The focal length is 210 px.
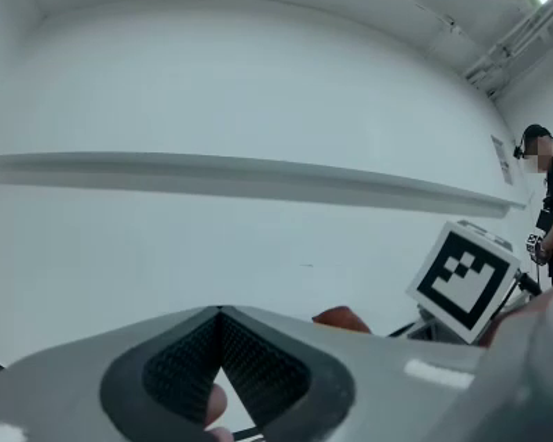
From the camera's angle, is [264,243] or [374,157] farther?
[374,157]

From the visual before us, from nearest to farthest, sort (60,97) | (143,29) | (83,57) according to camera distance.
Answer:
(60,97) → (83,57) → (143,29)

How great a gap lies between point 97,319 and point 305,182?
126.0 centimetres

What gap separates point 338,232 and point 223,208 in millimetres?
613

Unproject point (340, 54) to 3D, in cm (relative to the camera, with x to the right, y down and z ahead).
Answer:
(51.8, -113.8, 125.0)

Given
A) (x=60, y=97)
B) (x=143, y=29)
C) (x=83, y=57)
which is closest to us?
(x=60, y=97)

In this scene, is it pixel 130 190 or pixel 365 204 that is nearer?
pixel 130 190

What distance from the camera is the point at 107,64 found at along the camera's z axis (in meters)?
0.752

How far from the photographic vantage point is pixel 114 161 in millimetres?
804

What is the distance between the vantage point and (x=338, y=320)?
9.52 inches

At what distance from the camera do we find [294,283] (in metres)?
1.020

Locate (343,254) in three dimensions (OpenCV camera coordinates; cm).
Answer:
(35.0, 17.4, 112.4)

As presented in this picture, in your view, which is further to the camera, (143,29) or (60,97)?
(143,29)

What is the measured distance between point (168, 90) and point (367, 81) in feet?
4.241

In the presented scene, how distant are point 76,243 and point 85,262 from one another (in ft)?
0.370

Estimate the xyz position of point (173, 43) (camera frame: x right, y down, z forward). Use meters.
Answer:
(-0.553, -1.084, 0.896)

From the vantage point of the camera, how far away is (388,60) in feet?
4.685

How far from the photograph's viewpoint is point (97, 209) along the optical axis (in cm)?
78.3

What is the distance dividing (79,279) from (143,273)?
0.346 meters

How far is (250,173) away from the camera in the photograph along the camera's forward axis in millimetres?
1040

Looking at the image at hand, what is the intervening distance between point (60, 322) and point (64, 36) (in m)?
1.975

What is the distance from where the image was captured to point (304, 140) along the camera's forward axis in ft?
3.308

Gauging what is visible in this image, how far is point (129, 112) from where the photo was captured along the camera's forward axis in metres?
0.764
